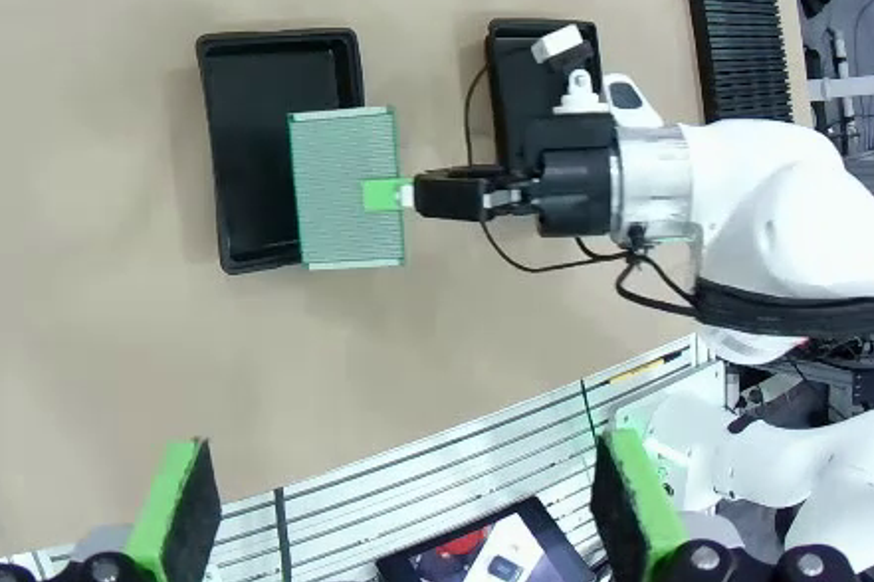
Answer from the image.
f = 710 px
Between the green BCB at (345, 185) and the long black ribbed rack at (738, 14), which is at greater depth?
The long black ribbed rack
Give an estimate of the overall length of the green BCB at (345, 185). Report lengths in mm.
~118 mm
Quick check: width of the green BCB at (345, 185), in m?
~0.082 m
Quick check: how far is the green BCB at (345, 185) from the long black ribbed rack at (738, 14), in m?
~0.622 m
